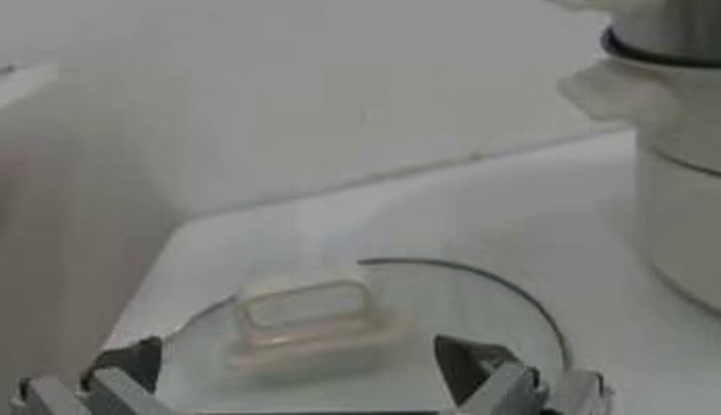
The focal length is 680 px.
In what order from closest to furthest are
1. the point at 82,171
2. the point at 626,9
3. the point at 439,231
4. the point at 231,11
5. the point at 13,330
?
the point at 626,9
the point at 439,231
the point at 231,11
the point at 82,171
the point at 13,330

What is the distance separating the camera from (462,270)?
0.518 m

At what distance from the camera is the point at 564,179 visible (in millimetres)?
641

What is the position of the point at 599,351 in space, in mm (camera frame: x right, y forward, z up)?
(131, 405, -80)

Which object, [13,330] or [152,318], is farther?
[13,330]

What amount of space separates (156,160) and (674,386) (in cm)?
55.3

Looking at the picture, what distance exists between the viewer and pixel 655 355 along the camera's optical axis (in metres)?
0.392

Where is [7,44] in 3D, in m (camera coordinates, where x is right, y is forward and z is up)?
(-0.385, 0.692, 0.178)

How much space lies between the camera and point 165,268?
25.27 inches

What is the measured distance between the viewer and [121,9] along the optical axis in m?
0.680

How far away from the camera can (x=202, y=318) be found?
1.735 ft

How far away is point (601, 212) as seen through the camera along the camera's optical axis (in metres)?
0.564

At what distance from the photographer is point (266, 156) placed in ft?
2.421

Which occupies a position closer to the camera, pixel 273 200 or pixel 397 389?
pixel 397 389

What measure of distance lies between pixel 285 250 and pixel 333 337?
0.732ft

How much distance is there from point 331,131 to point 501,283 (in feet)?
0.992

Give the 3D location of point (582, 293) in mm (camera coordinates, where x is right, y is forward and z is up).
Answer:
(140, 462, -55)

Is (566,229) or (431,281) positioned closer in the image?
(431,281)

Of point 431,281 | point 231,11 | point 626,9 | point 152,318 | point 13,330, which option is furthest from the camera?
point 13,330

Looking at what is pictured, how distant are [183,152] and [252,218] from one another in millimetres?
110

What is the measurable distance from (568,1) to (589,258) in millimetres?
203

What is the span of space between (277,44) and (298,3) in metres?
0.047

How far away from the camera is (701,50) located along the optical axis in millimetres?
348
